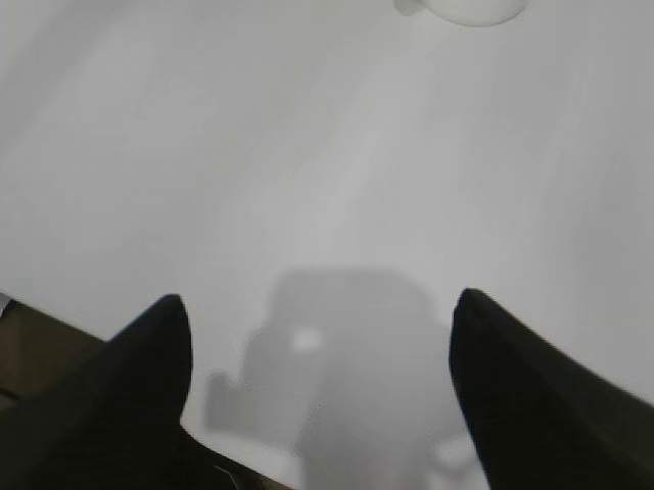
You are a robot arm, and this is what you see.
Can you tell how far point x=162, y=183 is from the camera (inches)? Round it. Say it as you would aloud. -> twelve inches
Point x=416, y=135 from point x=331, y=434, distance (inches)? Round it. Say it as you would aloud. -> seven inches
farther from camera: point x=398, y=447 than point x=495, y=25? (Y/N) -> N
